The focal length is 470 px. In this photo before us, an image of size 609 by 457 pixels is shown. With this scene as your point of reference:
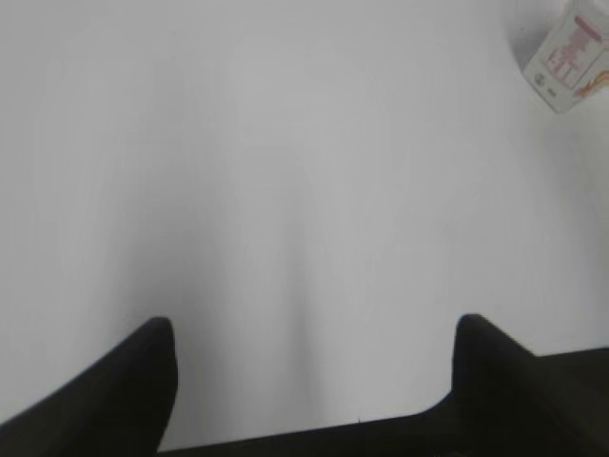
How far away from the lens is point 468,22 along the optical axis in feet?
1.364

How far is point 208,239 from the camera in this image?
1.104 ft

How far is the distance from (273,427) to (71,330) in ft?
0.481

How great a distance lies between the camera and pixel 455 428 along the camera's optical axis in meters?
0.284

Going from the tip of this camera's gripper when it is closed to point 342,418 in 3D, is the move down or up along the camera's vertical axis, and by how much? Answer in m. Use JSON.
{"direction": "down", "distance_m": 0.090}

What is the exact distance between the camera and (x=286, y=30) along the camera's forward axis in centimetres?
41.5

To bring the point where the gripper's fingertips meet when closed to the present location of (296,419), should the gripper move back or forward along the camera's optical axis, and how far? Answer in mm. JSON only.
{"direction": "forward", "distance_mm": 168}

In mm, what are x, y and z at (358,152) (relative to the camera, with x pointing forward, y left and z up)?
(363, -42, 47)

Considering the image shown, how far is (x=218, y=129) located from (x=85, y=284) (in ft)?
0.494

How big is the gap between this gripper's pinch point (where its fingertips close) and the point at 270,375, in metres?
0.192

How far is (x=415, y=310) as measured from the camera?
1.028 feet

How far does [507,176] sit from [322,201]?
0.461 feet

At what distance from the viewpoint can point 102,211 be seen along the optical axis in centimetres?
34.7

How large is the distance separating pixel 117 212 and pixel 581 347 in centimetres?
32.9

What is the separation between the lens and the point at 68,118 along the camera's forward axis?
0.380 m

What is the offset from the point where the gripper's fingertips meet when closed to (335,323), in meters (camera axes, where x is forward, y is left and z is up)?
(0.191, -0.018, -0.038)

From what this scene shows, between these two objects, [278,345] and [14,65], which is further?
[14,65]

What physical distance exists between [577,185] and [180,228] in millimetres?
294

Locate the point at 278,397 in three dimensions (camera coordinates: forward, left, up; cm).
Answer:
(29.3, 1.6, -11.5)

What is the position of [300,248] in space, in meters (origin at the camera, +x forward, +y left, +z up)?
(0.333, 0.003, -0.025)

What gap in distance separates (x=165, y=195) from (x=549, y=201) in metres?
0.283

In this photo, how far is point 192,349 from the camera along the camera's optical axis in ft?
1.002

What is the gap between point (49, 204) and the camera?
13.76 inches

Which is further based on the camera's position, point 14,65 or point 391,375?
point 14,65
